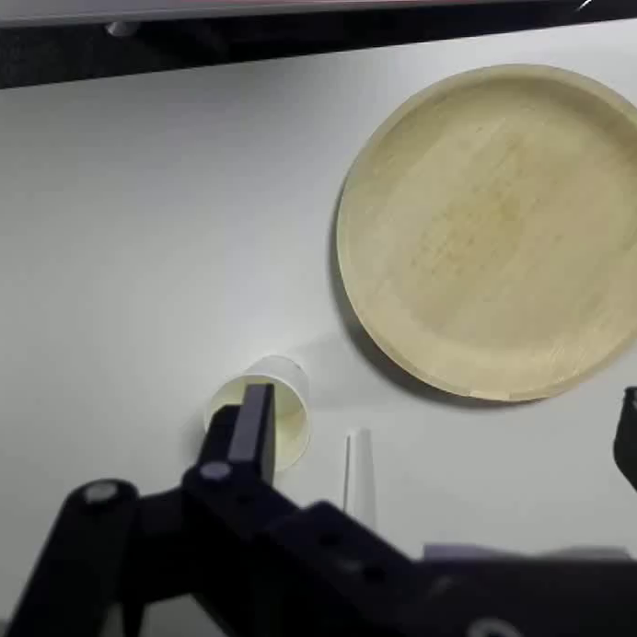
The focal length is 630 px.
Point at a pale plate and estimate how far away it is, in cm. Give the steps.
Pixel: (511, 232)
Edges: (386, 354), (633, 107)
Span in the image = √((633 − 386)² + (354 − 107)²) = 349 px
Physical span ≈ 24.7 cm
Distance = focal length × physical span ÷ span in the image = 630 × 24.7 ÷ 349 = 44.6 cm
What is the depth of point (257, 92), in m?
0.482
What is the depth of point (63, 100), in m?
0.496
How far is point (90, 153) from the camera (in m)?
0.503
